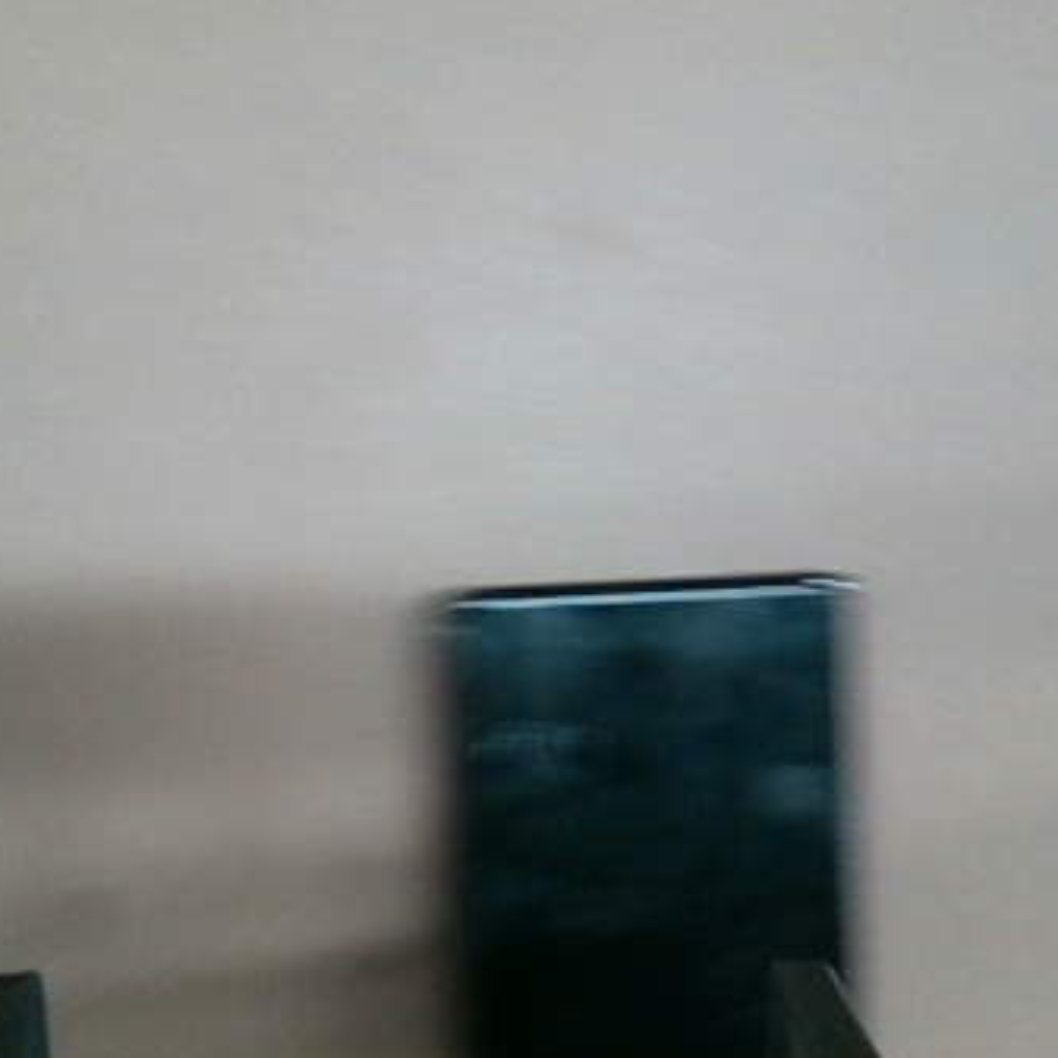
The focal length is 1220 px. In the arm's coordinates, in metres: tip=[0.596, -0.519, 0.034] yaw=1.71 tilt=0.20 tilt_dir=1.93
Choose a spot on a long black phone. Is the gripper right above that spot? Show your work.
Long black phone: at (647, 911)
Going straight down, the gripper lands at: (382, 890)
Offset right in the picture ≈ 0.046 m
Offset up in the picture ≈ -0.006 m
Picture right, in the arm's axes = (cos(yaw), sin(yaw)) = (cos(1.71), sin(1.71)) = (-0.139, 0.990)
Picture up, in the arm's axes = (-sin(yaw), cos(yaw)) = (-0.990, -0.139)
Move = offset right × picture right + offset up × picture up = 0.046 × (-0.139, 0.990) + (-0.006) × (-0.990, -0.139) = (0.000, 0.046) m
Target = tip + move = (0.596, -0.519) + (0.000, 0.046) = (0.596, -0.473) m
Length of the move = √(0.000² + 0.046²) = 0.046 m
Lined up (within 0.02 m)? 0.046 ≥ 0.02, so no
